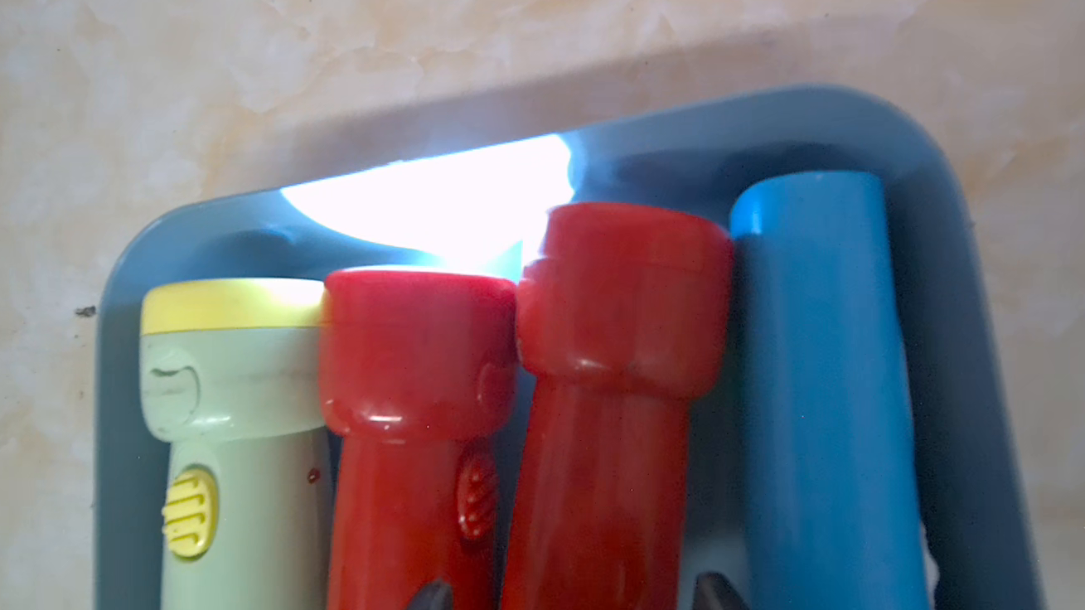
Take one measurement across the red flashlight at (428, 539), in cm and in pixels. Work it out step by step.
Actual span ≈ 3.5 cm
Edges: (332, 533), (494, 544)
Span in the image = √((494 - 332)² + (544 - 533)²) = 162 px
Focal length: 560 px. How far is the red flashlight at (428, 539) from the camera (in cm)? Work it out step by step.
Distance = focal length × actual span / span in the image = 560 × 3.5 / 162 = 12.1 cm
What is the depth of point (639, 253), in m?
0.106
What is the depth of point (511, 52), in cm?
16.8
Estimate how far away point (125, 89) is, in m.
0.197
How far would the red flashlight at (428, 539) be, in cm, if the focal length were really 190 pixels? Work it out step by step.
Distance = focal length × actual span / span in the image = 190 × 3.5 / 162 = 4.1 cm
